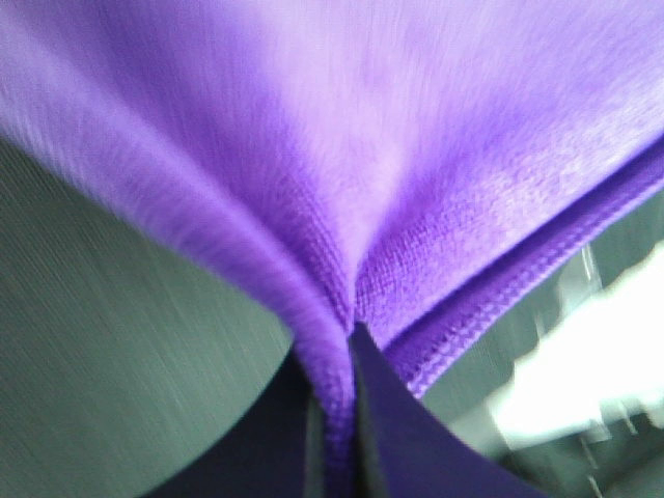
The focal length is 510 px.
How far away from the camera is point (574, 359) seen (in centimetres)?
28.7

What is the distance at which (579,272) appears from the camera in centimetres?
27.6

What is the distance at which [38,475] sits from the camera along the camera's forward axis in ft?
0.586

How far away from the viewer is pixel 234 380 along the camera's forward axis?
204 mm

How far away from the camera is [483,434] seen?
0.267m

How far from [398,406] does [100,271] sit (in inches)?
5.09

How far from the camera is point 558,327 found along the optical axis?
277 millimetres

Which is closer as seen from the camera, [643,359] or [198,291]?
[198,291]

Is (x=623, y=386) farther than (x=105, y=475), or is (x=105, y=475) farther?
(x=623, y=386)

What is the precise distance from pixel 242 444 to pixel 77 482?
151 mm

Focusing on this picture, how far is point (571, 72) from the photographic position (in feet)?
0.656

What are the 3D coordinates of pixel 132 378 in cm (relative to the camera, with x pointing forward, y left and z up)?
(18.6, 7.1, -5.5)

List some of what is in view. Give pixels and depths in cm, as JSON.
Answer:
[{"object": "towel", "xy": [342, 156], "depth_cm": 17.3}]

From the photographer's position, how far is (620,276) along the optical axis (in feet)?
0.956

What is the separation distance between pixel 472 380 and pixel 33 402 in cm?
19.1

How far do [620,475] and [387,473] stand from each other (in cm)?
34.3

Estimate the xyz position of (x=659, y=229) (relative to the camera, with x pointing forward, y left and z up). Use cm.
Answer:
(29.8, -19.0, -0.2)

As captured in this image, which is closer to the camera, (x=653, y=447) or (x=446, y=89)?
(x=446, y=89)
